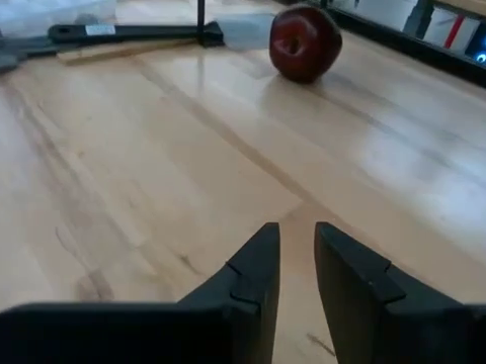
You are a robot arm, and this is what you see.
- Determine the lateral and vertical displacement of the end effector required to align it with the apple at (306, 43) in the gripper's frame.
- 22 mm right; 67 mm up
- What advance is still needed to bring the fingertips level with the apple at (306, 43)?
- about 218 mm
